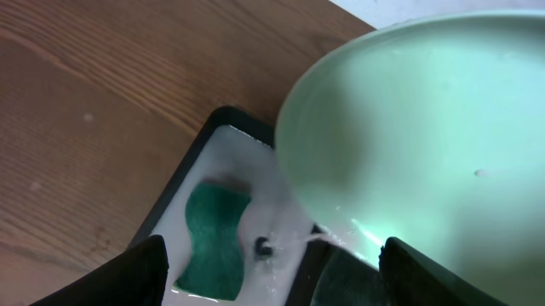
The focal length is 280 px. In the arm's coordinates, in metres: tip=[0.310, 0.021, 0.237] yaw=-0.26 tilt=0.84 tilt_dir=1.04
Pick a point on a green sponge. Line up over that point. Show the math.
Green sponge: at (210, 279)
Going straight down, the gripper lands at: (213, 252)
Offset right in the picture ≈ -0.001 m
Offset up in the picture ≈ -0.026 m
Picture right, in the arm's axes = (cos(yaw), sin(yaw)) = (cos(-0.26), sin(-0.26)) = (0.966, -0.257)
Picture up, in the arm's axes = (-sin(yaw), cos(yaw)) = (0.257, 0.966)
Move = offset right × picture right + offset up × picture up = -0.001 × (0.966, -0.257) + (-0.026) × (0.257, 0.966) = (-0.008, -0.025) m
Goal = tip + move = (0.310, 0.021) + (-0.008, -0.025) = (0.302, -0.004) m
Length of the move = √((-0.008)² + (-0.025)²) = 0.026 m
Lined up before moving (within 0.02 m)? 0.026 ≥ 0.02, so no
